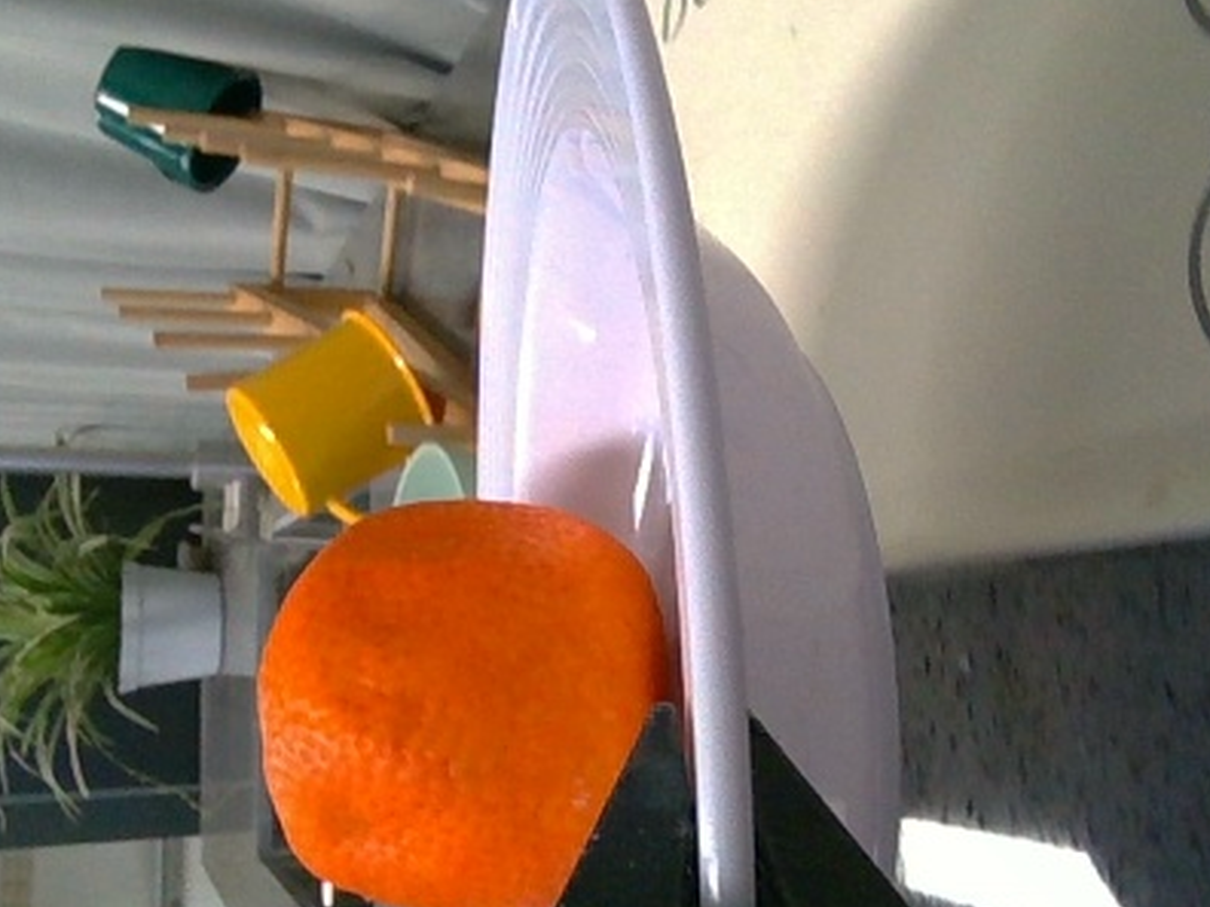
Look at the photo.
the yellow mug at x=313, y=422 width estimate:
81 millimeters
